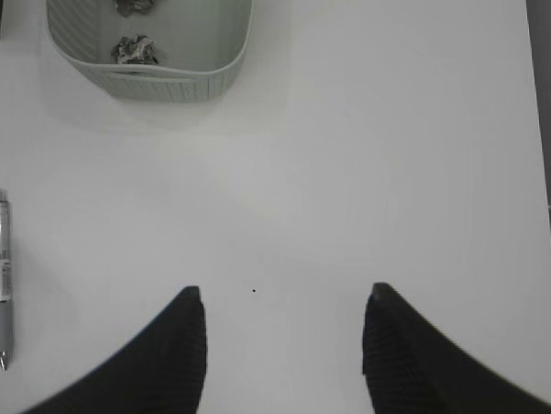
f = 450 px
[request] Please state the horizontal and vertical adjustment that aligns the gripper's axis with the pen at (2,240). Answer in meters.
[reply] Move 0.233 meters to the left and 0.114 meters down.
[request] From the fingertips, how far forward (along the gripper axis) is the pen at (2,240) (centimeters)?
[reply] Around 24.2 centimeters forward.
